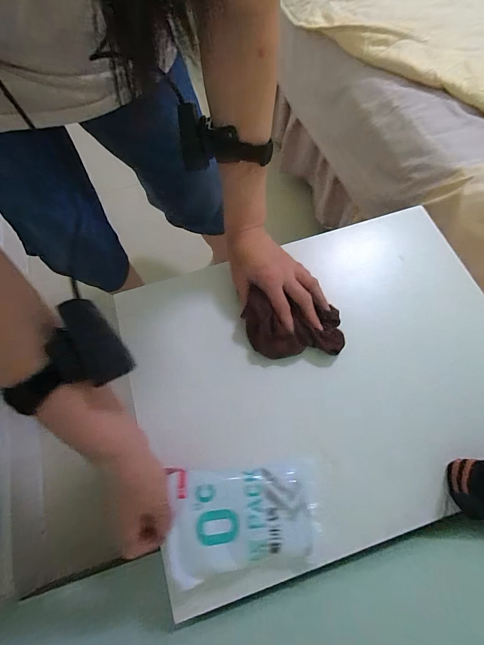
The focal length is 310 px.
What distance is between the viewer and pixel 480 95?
56.3 cm

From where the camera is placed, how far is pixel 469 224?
504 millimetres

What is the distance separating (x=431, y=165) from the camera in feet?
1.84

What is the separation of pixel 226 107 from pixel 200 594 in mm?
494

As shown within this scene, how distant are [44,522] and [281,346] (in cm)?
79.2

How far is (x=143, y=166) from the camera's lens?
1.846 feet

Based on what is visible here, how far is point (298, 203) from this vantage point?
3.509ft

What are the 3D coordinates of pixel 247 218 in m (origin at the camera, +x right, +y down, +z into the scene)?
(0.006, -0.129, 0.385)

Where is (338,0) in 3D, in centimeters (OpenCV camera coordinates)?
(22.4, -75.0, 72.8)

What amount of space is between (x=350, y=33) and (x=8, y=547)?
1329 millimetres

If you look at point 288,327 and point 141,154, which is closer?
point 288,327

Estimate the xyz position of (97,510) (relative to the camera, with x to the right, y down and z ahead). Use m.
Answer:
(-0.394, 0.513, 0.854)

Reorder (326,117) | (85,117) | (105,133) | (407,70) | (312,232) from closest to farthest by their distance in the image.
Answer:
(85,117) → (105,133) → (407,70) → (326,117) → (312,232)

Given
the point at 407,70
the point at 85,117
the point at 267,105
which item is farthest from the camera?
the point at 407,70

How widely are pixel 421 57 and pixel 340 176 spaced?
254 millimetres

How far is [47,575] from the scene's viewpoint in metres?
0.71

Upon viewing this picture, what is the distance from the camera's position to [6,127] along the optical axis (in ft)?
1.31

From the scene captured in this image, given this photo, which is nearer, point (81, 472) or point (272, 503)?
point (272, 503)

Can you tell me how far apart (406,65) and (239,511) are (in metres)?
0.84

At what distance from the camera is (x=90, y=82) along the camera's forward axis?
427mm

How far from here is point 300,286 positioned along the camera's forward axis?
1.328ft

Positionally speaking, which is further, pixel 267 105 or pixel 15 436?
pixel 15 436

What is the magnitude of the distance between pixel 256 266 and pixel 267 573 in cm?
33.9
